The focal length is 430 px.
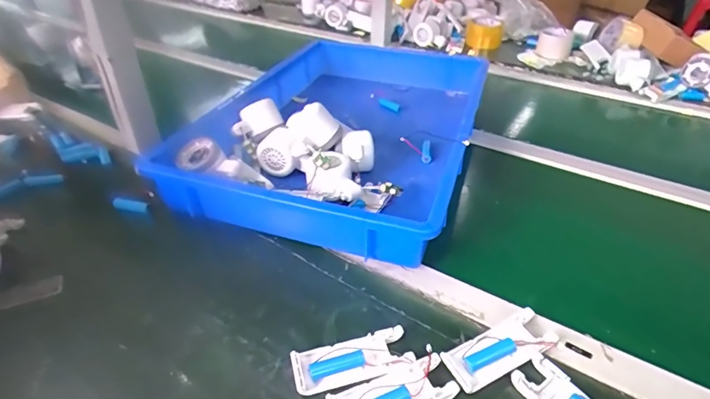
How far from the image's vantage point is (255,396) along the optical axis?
363 millimetres

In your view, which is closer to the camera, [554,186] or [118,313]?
[118,313]

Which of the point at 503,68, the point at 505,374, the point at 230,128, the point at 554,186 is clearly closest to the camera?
the point at 505,374

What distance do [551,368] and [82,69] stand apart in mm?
1089

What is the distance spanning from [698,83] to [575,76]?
21.7 centimetres

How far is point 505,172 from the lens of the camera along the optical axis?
72.1 centimetres

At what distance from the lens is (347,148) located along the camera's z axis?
0.582m

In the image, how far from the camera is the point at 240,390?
14.37 inches

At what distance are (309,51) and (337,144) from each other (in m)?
0.356

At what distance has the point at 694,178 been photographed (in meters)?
0.905

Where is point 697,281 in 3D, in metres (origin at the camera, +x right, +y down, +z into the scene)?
(0.583, 0.139, 0.729)

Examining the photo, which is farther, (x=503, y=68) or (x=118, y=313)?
(x=503, y=68)

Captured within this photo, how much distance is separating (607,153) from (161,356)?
1001mm

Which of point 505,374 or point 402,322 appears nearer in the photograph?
point 505,374

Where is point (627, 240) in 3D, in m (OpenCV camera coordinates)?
(0.481, 0.072, 0.754)

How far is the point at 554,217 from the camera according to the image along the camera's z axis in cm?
74.9

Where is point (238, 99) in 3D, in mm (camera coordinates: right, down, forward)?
(-166, -143, 612)

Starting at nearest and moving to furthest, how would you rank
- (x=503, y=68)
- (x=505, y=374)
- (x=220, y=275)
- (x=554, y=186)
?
(x=505, y=374)
(x=220, y=275)
(x=554, y=186)
(x=503, y=68)

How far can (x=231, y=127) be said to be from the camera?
605 mm

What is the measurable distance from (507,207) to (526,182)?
0.177 feet

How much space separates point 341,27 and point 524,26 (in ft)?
1.583

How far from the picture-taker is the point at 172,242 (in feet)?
1.644

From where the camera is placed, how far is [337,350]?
39.0cm
